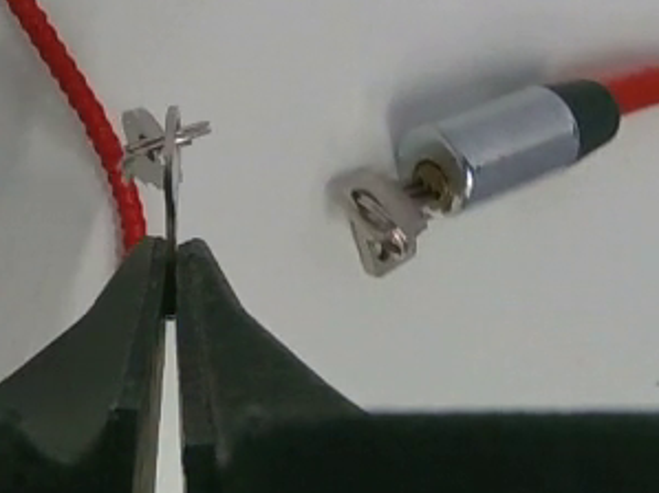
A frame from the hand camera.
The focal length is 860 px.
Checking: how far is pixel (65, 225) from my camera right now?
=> 17.4 centimeters
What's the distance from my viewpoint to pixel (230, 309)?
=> 11.0 centimeters
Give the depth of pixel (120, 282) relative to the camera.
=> 11.8 centimeters
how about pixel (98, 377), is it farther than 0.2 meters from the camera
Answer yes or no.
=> no
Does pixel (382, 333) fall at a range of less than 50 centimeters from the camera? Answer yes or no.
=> yes
